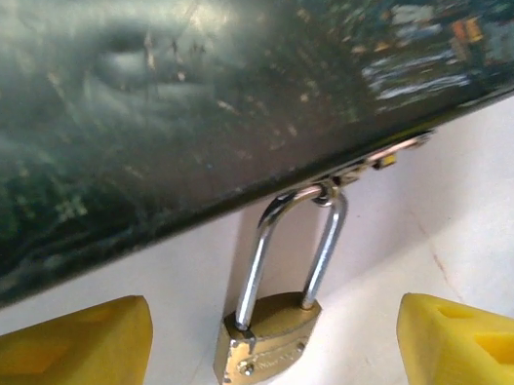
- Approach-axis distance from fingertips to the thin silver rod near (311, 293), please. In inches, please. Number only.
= 0.6
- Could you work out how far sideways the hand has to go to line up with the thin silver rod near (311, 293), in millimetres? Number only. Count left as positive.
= -11
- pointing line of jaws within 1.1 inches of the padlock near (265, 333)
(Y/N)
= Y
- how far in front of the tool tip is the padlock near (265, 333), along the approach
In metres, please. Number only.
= 0.006
